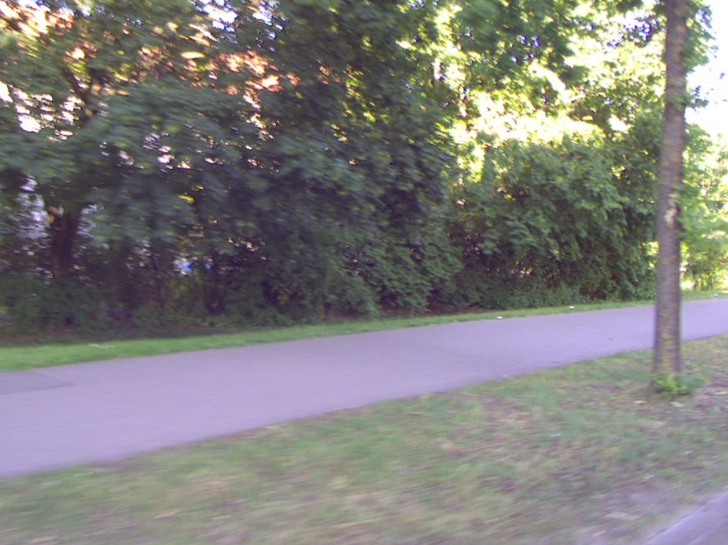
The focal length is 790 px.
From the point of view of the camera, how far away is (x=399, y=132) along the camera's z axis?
14096 mm

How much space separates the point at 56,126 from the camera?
34.1 ft

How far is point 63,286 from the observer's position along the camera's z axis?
14.7 m

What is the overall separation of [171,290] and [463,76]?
32.2ft

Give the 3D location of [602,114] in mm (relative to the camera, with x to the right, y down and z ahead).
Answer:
(6407, -4224, 23260)

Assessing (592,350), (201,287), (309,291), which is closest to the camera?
(592,350)

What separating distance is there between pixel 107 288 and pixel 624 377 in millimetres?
12167

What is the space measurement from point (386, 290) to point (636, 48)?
8093 millimetres

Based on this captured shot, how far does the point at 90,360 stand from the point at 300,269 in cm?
900

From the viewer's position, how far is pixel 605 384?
342 inches

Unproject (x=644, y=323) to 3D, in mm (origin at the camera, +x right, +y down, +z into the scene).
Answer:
(4678, 826, 14722)

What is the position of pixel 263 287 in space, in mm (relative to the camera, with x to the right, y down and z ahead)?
(-2360, 346, 18380)

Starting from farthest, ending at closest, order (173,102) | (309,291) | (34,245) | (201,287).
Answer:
1. (201,287)
2. (309,291)
3. (34,245)
4. (173,102)

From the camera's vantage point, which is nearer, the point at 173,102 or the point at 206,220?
the point at 173,102

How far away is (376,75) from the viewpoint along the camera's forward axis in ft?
40.9

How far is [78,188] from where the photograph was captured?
33.3 ft

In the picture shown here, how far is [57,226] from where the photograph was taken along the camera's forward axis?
48.7 ft

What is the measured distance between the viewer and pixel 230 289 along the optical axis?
60.5 ft

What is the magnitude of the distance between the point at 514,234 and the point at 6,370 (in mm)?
13015

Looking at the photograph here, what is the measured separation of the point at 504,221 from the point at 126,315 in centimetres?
1011

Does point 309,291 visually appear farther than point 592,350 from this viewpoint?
Yes

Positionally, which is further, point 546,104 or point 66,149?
point 546,104

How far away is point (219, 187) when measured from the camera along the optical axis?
36.4ft
